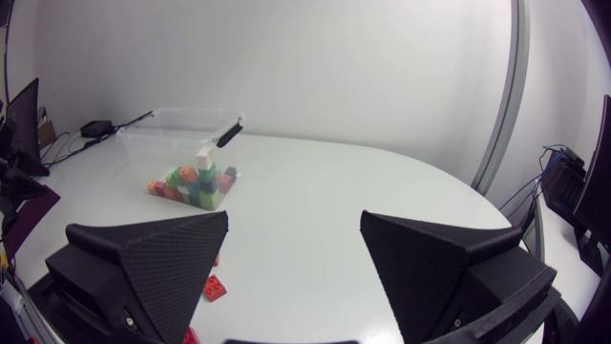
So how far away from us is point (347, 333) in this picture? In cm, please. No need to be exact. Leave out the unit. 23
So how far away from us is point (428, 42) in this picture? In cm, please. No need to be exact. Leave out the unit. 55
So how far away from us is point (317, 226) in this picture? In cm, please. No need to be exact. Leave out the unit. 43
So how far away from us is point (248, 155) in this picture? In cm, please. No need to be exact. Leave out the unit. 67
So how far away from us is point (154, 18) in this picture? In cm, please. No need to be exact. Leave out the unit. 61
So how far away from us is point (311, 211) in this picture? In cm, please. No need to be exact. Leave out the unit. 46
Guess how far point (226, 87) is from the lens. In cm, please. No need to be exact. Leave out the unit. 74
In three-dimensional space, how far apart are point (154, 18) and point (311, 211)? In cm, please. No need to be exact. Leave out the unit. 95
